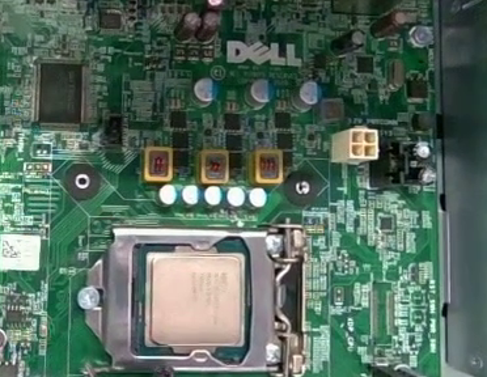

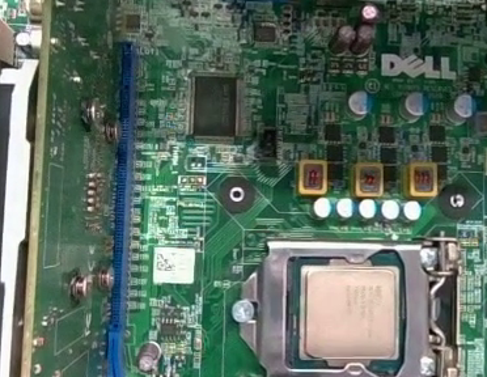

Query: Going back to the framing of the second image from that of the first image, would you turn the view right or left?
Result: Left.
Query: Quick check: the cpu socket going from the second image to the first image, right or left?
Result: Left.
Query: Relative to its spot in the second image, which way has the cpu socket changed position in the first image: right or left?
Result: Left.
